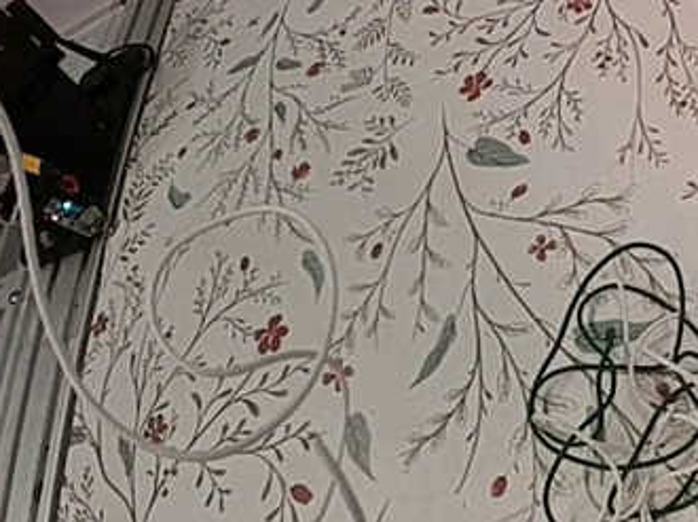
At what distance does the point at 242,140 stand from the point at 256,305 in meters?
0.124

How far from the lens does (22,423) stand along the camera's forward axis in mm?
399

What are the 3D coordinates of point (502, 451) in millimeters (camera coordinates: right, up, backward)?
(57, -71, -259)

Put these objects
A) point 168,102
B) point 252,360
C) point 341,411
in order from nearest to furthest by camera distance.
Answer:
point 341,411
point 252,360
point 168,102

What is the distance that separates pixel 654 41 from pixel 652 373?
0.563 feet

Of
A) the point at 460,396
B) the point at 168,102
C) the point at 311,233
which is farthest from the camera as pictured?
the point at 168,102

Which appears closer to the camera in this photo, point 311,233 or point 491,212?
point 491,212

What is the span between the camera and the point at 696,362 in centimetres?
23.9

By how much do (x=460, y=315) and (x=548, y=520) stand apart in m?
0.095

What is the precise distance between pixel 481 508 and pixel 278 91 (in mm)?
289

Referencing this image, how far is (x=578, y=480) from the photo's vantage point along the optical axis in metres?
0.239

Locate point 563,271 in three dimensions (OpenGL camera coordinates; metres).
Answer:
(0.087, -0.004, -0.285)

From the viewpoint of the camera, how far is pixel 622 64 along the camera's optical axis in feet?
1.059

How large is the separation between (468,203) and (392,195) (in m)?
0.042

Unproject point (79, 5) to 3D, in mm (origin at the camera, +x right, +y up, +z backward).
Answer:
(-275, 258, -668)

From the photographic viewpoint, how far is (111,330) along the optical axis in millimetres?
401

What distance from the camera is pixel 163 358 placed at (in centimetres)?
36.9

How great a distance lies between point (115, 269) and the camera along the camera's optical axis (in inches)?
16.89

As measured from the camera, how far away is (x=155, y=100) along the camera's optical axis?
0.510 meters

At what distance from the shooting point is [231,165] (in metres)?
0.424

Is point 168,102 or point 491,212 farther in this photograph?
point 168,102

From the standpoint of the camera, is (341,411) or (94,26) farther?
(94,26)

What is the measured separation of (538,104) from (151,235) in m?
0.238
